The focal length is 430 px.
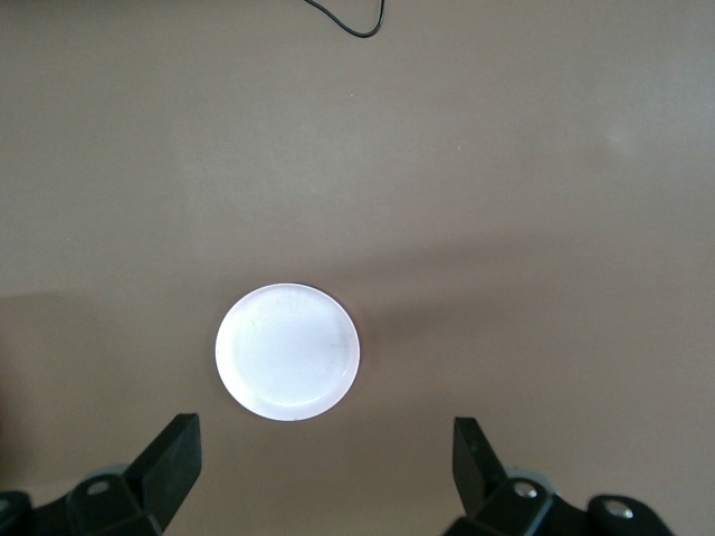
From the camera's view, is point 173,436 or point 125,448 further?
point 125,448

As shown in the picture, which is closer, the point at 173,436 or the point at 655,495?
the point at 173,436

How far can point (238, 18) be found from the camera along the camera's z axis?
1.696 feet

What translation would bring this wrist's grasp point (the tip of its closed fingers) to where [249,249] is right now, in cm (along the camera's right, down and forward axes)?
(-13.1, -8.6, 39.1)

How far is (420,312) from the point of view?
577 mm

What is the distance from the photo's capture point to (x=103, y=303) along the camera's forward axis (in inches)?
21.80

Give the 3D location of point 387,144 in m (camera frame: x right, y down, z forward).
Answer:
(0.034, -0.158, 0.546)

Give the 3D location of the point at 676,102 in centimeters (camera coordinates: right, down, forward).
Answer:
(41.1, -21.9, 55.7)

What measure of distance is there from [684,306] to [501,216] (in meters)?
0.29

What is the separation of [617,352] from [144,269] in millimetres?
648

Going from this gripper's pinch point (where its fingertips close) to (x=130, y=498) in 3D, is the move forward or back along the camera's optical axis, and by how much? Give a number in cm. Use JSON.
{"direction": "back", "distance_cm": 6.1}

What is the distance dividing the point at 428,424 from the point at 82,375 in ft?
1.54

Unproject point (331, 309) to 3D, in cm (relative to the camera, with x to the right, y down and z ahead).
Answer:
(-3.8, 5.2, 56.3)

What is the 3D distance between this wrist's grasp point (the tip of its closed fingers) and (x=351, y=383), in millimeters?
412

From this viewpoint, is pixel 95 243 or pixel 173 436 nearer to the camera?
pixel 173 436

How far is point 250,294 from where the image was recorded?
542 mm

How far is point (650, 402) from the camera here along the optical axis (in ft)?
2.01

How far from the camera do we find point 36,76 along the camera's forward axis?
51.4 cm

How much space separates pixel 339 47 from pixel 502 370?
472 millimetres

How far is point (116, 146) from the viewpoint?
1.737 ft

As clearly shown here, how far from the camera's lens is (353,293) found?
0.57m

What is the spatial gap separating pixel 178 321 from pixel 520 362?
463 mm

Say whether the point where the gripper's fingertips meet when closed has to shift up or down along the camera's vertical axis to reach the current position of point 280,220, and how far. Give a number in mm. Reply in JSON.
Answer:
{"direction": "up", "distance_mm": 123}

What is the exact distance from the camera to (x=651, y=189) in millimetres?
571

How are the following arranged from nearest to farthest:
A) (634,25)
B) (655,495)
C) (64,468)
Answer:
(634,25) < (64,468) < (655,495)

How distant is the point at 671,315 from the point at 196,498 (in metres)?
0.71

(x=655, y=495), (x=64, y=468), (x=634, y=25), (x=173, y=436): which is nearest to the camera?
(x=173, y=436)
